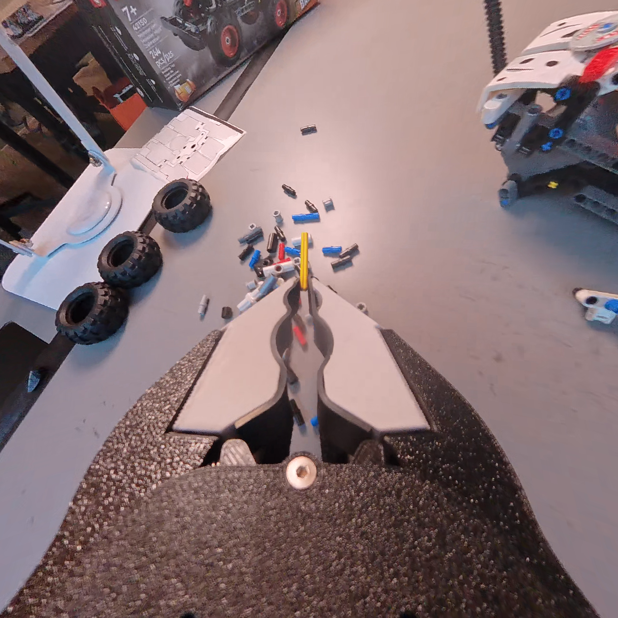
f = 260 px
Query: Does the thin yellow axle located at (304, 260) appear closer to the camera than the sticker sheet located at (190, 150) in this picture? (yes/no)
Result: yes
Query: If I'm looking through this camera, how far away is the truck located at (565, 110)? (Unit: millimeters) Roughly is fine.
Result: around 125 mm
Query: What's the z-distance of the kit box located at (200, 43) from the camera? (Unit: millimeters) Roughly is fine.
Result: around 325 mm
